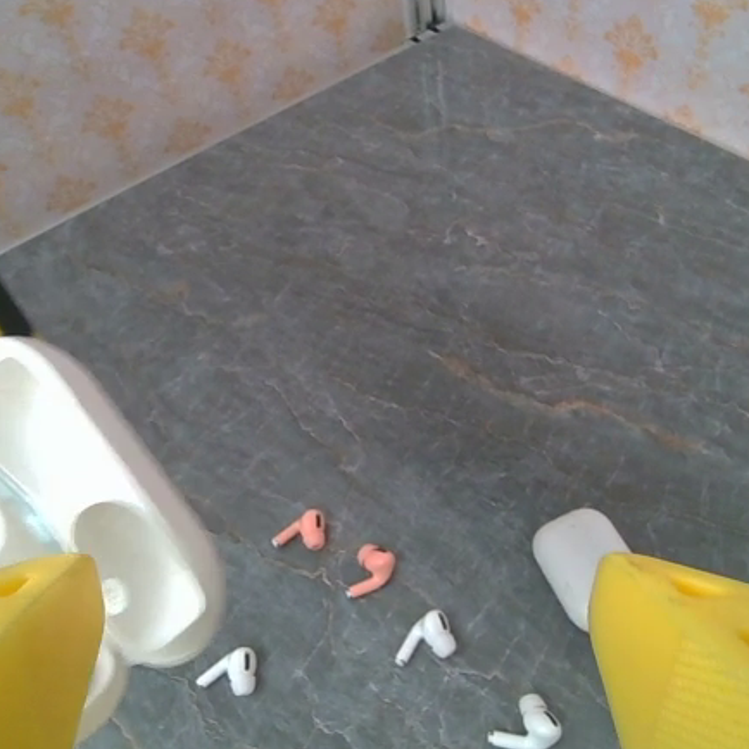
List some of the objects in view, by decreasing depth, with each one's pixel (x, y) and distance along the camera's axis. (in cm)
1. pink earbud: [311, 528]; 38.6 cm
2. pink earbud: [380, 563]; 36.7 cm
3. white earbud: [240, 665]; 34.3 cm
4. white earbud: [434, 629]; 33.8 cm

